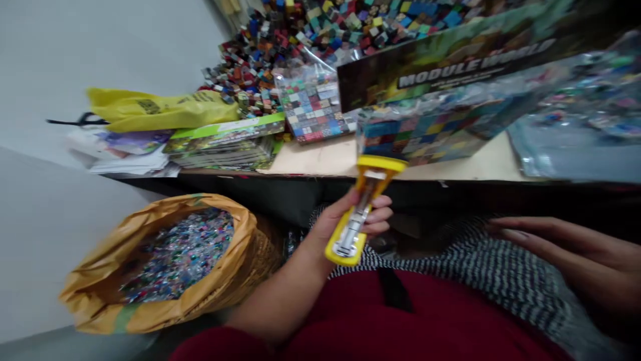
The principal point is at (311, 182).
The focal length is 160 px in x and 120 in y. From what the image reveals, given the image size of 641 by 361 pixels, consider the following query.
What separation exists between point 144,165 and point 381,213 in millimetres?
580

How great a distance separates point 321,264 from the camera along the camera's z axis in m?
0.21

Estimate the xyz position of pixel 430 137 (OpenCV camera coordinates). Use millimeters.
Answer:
(170, -85, 227)

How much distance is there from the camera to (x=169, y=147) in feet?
1.35

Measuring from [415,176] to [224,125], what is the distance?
478 mm

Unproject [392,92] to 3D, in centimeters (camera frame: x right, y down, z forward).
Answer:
(8.7, -12.6, 16.9)

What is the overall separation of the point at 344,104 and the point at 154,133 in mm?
569

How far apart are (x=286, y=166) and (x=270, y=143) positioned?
0.11m

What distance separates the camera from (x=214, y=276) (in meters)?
0.37

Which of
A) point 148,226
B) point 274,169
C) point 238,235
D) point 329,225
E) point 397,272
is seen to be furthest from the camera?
point 148,226

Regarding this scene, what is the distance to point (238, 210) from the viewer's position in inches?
18.45

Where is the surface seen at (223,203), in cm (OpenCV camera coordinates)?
(-25.5, 7.9, 46.3)

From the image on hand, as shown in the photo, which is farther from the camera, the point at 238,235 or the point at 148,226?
the point at 148,226

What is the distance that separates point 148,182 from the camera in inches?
30.71

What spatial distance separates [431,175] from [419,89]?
0.635 ft

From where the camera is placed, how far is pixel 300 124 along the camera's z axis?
360 millimetres

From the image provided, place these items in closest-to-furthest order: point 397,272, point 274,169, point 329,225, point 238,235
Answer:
1. point 329,225
2. point 397,272
3. point 274,169
4. point 238,235

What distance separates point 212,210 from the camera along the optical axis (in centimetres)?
63.5

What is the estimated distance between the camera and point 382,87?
0.16m

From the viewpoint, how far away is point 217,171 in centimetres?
41.9

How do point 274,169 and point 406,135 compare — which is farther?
point 274,169

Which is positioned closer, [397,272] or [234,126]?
[397,272]

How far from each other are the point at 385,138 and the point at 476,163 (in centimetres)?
20.0
